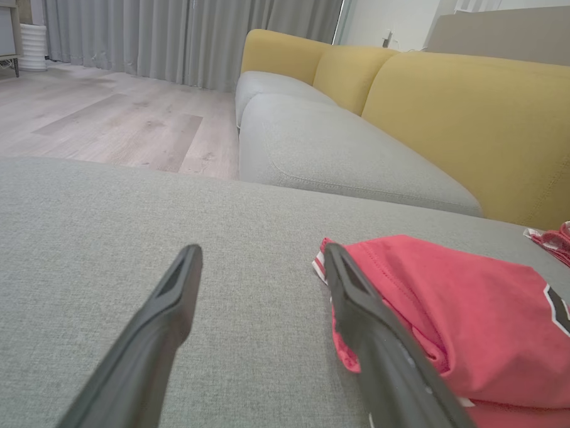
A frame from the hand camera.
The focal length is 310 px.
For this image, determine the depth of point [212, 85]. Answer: 3480 millimeters
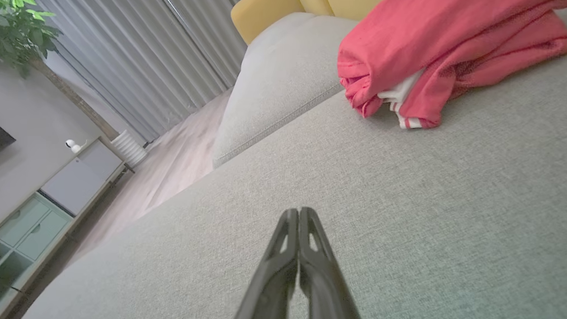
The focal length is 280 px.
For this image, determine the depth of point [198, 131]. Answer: 2763 millimeters
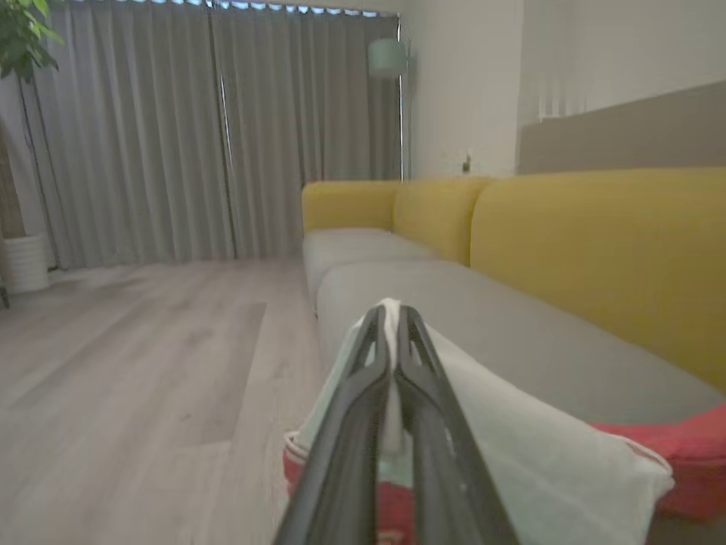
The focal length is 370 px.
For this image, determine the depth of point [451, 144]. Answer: 2319 millimeters
